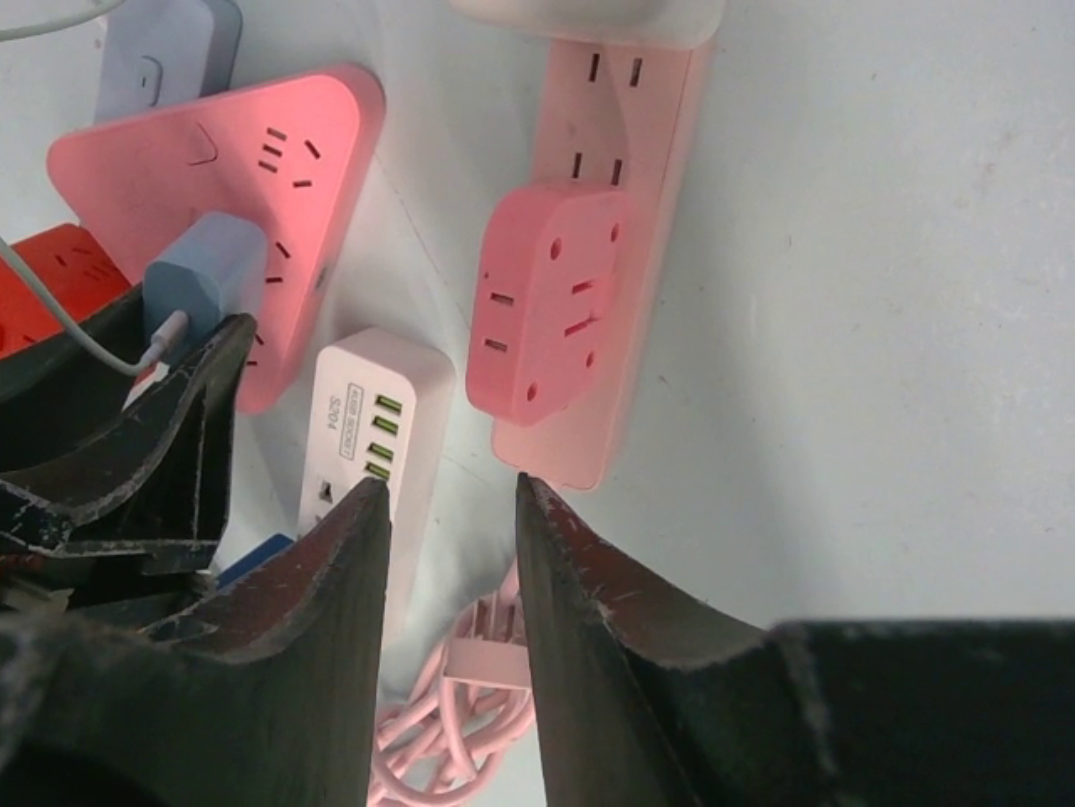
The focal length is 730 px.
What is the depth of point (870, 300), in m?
0.219
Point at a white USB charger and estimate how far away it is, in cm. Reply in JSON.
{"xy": [387, 379], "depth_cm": 28.2}
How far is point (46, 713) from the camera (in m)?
0.032
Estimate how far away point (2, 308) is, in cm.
28.8
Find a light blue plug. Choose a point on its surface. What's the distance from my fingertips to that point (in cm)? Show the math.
Where the fingertips would meet: at (451, 489), depth ≈ 14.9 cm
Light blue plug: at (204, 281), depth ≈ 23.5 cm
Ahead = object depth - fingertip depth = 23.5 - 14.9 = 8.6 cm
Right of the fingertips ≈ -8.1 cm
Down from the fingertips ≈ -5.8 cm
Distance = √(ahead² + right² + down²) = √(8.6² + (-8.1)² + (-5.8)²) = 13.2 cm
